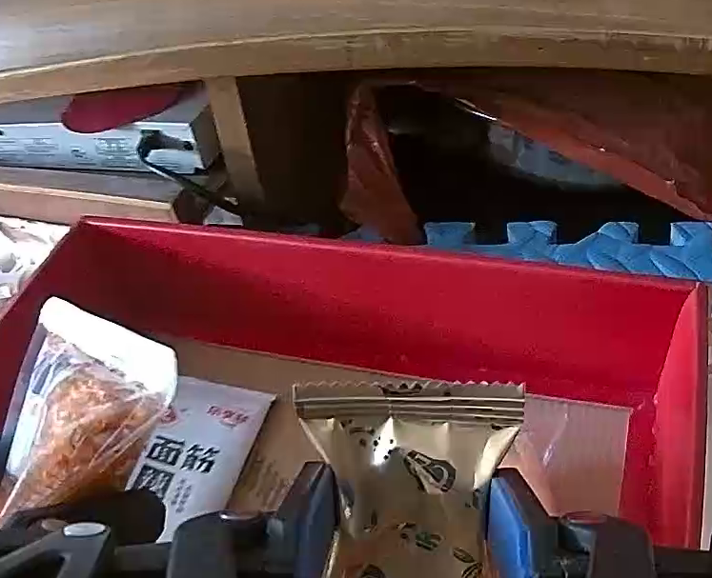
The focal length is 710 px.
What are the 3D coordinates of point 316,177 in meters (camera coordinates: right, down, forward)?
(-0.024, -0.067, 0.421)

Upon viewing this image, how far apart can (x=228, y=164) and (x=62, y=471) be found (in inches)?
10.25

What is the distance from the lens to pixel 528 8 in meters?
0.28

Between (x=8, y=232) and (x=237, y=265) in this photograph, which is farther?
(x=8, y=232)

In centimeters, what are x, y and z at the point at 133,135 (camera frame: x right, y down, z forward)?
(-13.2, -9.1, 39.9)

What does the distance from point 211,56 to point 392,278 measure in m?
0.13

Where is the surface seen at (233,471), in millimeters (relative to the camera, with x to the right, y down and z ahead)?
(-51, 74, 280)

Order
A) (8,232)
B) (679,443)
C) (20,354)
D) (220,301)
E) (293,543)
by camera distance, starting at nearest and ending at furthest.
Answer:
(293,543) < (679,443) < (20,354) < (220,301) < (8,232)

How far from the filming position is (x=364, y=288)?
0.29 metres

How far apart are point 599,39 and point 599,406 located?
0.499 feet

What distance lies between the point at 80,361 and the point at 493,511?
0.366 ft

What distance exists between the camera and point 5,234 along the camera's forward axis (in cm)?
42.5

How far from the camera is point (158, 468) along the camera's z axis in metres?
0.28

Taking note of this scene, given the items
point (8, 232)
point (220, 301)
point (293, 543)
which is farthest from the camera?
point (8, 232)

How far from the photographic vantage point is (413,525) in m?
0.14

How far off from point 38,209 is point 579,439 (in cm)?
33.1

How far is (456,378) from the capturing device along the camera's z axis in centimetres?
30.6

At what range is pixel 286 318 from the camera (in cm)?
31.7

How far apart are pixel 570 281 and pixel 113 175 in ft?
0.87

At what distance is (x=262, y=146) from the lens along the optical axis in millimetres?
385

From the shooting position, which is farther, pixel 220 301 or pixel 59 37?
pixel 59 37

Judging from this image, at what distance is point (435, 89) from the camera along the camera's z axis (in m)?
0.39

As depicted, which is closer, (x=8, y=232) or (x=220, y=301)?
(x=220, y=301)
